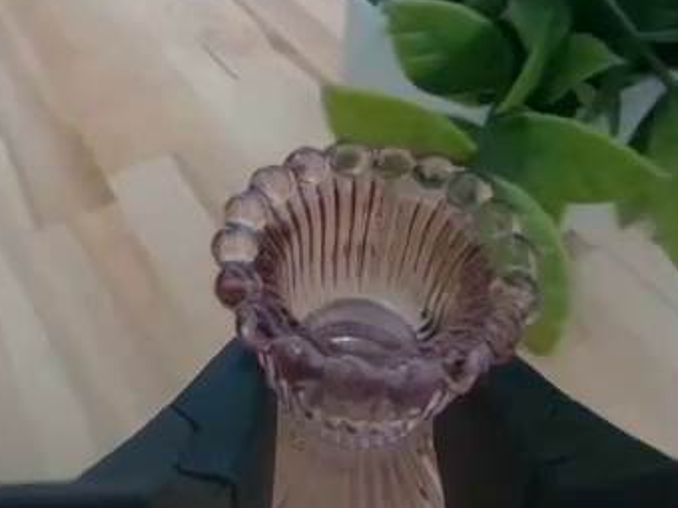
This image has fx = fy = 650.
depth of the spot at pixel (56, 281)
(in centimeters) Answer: Roughly 14.5 centimeters from the viewpoint.
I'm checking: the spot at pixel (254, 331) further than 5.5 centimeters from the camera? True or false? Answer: True.
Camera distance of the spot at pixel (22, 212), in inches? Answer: 6.1 inches, roughly.
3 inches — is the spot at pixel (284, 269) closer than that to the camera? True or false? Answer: False.
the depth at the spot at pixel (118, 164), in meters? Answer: Around 0.166 meters.
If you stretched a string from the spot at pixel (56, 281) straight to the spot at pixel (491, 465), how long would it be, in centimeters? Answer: Just about 11.0 centimeters.
